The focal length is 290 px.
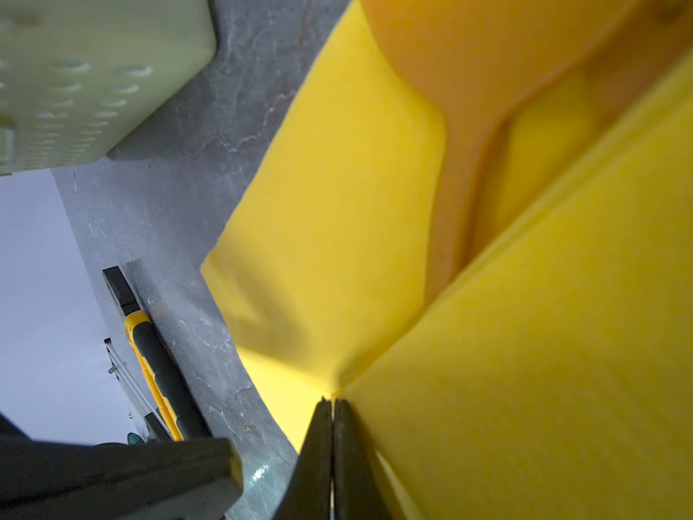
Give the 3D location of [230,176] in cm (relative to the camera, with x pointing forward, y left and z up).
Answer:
(10.5, 4.3, 2.9)

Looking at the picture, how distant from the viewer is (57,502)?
0.228ft

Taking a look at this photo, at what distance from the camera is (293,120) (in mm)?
77

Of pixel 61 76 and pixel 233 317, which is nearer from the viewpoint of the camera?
pixel 61 76

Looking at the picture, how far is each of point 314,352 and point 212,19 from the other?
0.105 meters

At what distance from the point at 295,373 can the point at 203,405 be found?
0.493ft

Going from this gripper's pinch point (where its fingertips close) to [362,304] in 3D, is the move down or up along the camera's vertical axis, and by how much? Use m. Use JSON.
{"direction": "up", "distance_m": 0.036}

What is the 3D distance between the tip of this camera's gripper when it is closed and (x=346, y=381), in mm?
13

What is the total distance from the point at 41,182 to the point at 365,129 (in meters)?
0.568

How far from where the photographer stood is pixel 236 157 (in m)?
0.099

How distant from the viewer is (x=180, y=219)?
14.6cm

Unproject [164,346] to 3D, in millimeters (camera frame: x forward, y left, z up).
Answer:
(244, 156, -69)

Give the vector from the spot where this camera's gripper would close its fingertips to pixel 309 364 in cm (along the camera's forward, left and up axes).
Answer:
(1.0, 0.7, 1.2)

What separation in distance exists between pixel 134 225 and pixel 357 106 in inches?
8.26

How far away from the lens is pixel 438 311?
0.206 ft

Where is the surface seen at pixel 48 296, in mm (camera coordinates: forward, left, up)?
(448, 483, -55)

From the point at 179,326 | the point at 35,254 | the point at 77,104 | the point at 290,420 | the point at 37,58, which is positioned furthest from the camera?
the point at 35,254

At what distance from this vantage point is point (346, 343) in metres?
0.089

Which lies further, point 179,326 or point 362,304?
point 179,326

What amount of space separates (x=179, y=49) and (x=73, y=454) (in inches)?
4.35

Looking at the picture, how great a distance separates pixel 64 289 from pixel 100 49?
572mm

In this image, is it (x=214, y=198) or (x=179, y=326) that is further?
(x=179, y=326)

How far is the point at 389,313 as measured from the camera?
7.5cm

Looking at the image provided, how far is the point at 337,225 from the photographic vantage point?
77 mm

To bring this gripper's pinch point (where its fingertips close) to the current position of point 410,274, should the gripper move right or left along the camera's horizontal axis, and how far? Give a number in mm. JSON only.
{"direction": "right", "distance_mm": 20}

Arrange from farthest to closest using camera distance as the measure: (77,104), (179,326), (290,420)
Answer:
(179,326), (290,420), (77,104)

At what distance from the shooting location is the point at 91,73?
0.076 meters
